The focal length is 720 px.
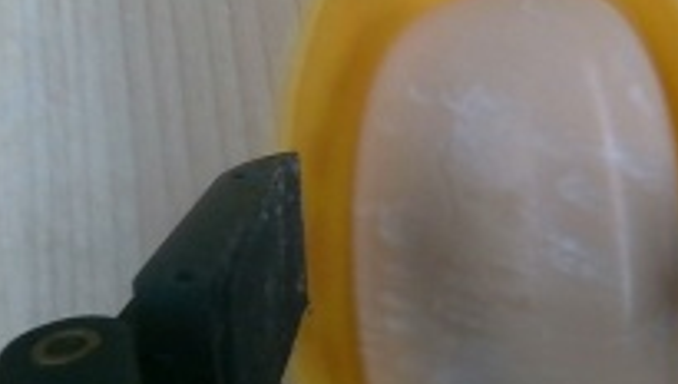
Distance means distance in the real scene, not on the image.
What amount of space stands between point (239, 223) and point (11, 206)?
123 millimetres

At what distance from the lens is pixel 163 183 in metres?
0.178

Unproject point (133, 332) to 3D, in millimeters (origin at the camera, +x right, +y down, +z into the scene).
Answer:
(-18, 13, 70)

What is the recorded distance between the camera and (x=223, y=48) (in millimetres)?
180

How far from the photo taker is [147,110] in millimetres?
181

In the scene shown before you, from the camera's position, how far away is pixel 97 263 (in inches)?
7.01

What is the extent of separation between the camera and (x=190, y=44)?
0.181m

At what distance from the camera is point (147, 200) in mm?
178

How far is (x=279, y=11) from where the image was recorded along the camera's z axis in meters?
0.179

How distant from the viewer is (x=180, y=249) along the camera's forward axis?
7.6 cm

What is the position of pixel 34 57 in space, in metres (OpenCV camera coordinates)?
(-0.073, -0.033, 0.187)

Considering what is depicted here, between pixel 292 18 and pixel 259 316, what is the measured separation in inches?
4.39

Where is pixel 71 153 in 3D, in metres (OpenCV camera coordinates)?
(-0.063, -0.009, 0.182)

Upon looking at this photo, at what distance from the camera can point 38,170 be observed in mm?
183
